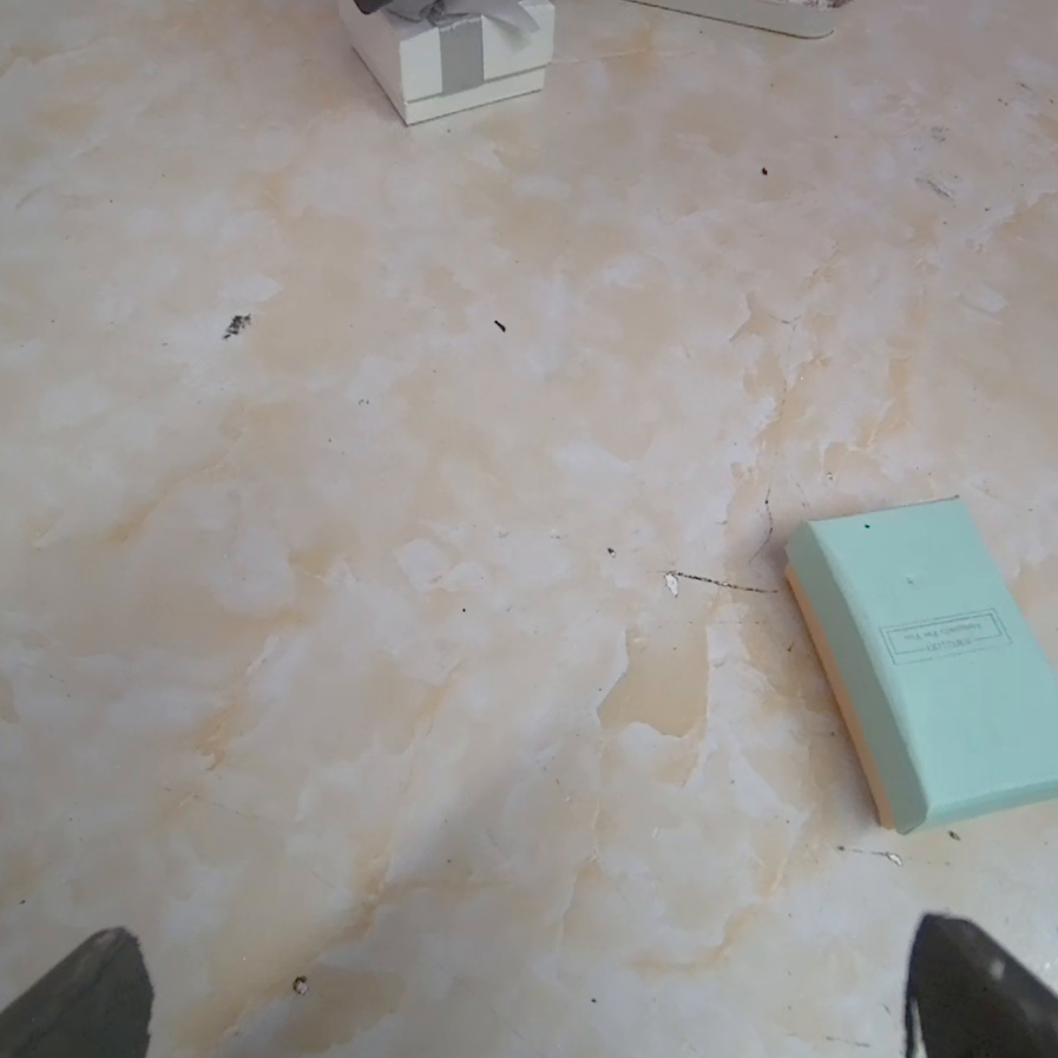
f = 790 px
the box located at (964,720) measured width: 5cm
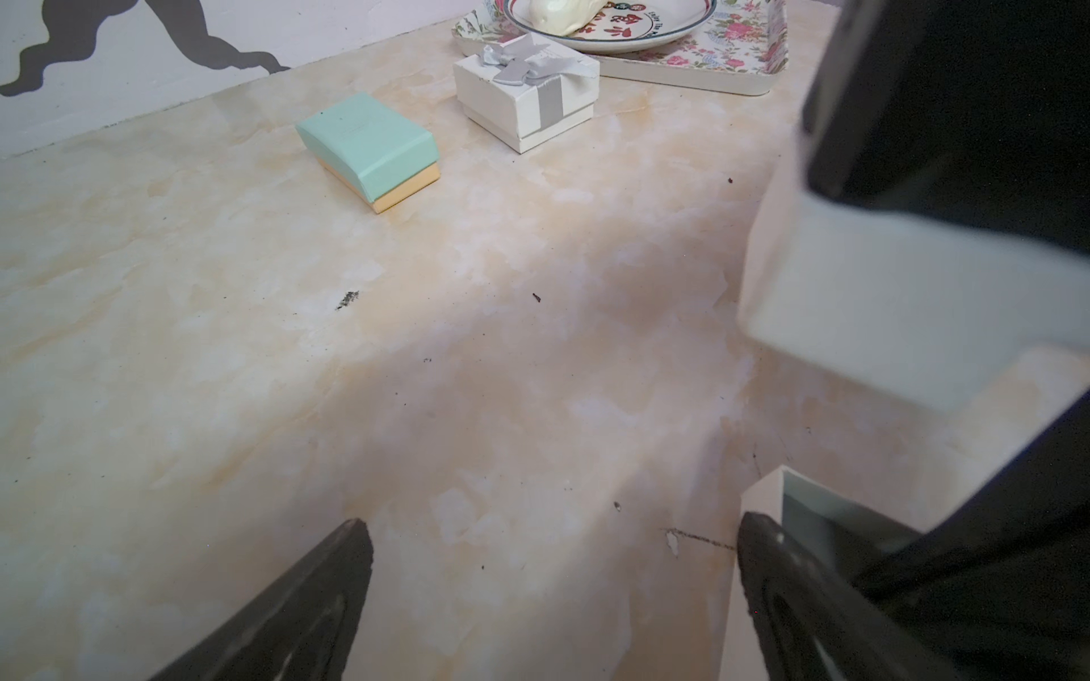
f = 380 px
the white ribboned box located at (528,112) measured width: 10cm
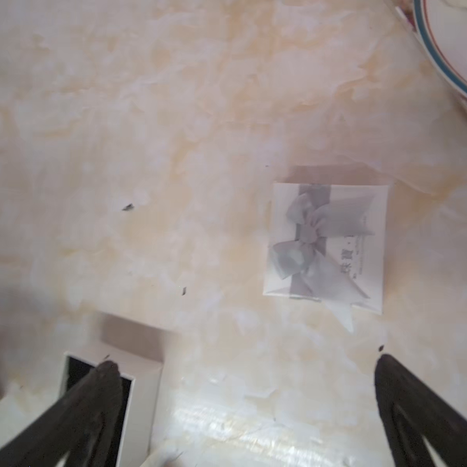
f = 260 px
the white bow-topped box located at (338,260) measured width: 7cm
